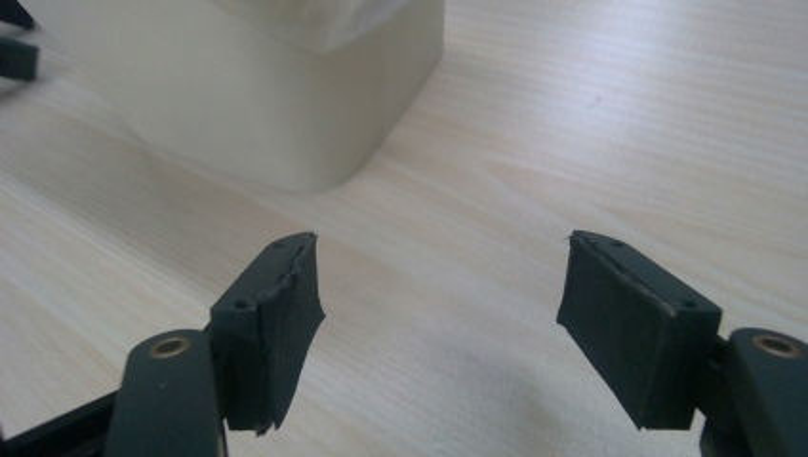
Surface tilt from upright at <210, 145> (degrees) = 0
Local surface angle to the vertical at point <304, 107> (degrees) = 3
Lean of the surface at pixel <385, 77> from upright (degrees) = 1
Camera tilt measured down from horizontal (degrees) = 55
